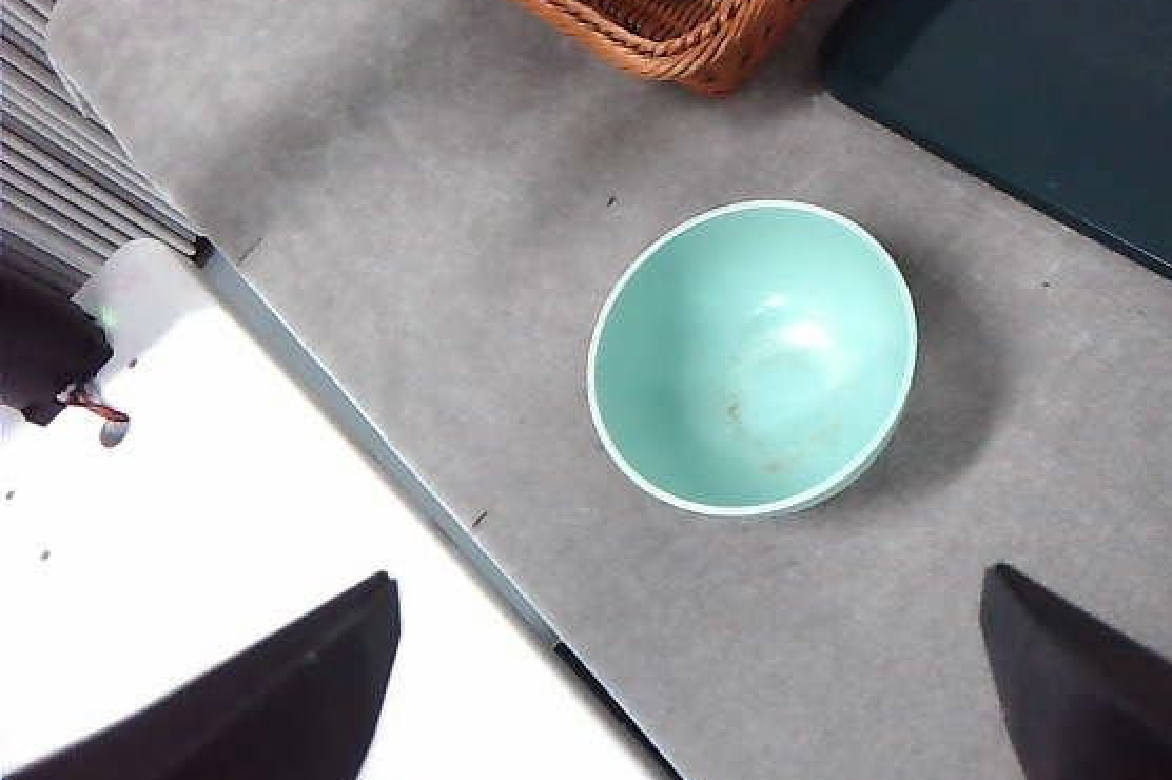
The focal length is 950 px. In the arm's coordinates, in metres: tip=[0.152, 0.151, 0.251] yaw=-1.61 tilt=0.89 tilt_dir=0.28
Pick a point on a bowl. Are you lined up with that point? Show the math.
Bowl: pixel (755, 340)
Where the gripper would land if it went straight down: (937, 747)
Gap right in the image ~ -0.055 m
Gap up in the image ~ 0.155 m
Image right, in the arm's axes = (cos(yaw), sin(yaw)) = (cos(-1.61), sin(-1.61)) = (-0.039, -0.999)
Image up, in the arm's axes = (-sin(yaw), cos(yaw)) = (0.999, -0.039)
Move = gap right * image right + gap up * image up = -0.055 * (-0.039, -0.999) + 0.155 * (0.999, -0.039) = (0.157, 0.049) m
New position = tip + move = (0.152, 0.151) + (0.157, 0.049) = (0.309, 0.200) m
Length of the move = sqrt(0.157**2 + 0.049**2) = 0.164 m
Lined up (within 0.02 m)? 0.164 >= 0.02, so no
